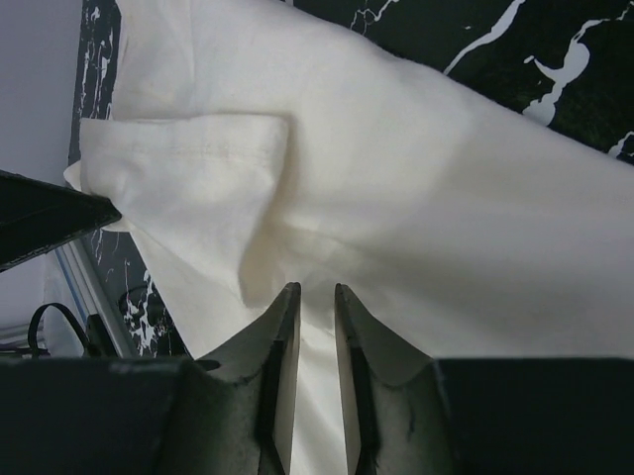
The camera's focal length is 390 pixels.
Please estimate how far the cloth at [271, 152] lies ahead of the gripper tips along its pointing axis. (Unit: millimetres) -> 54 mm
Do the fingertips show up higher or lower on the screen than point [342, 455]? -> Higher
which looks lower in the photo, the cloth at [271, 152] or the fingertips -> The fingertips
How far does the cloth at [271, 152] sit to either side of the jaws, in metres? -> Left: 0.019 m
